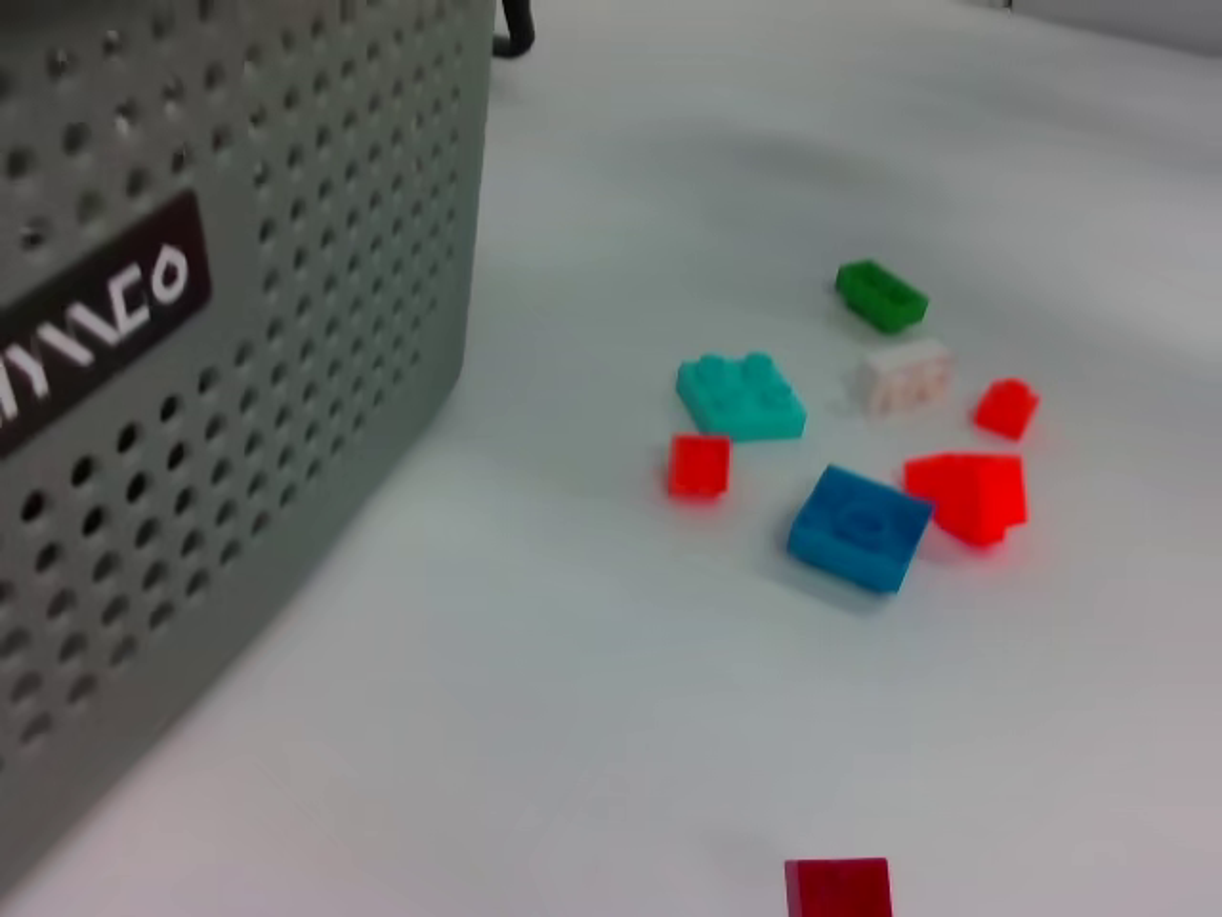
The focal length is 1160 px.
Judging by the image, how wide do you think the small white block @ (x=905, y=377) is? Approx. 2.0 cm
Which is farther away in this picture, the green block @ (x=875, y=295) or the grey perforated storage bin @ (x=239, y=180)? The green block
the depth at the small white block @ (x=905, y=377)? Approx. 37.2 cm
Looking at the picture, what's the actual width of the small red block @ (x=697, y=457)? Approx. 1.6 cm
Measure longest side of the green block @ (x=875, y=295). Approx. 3.4 cm
For a two-finger grasp, how wide is the green block @ (x=875, y=295)? Approx. 1.9 cm
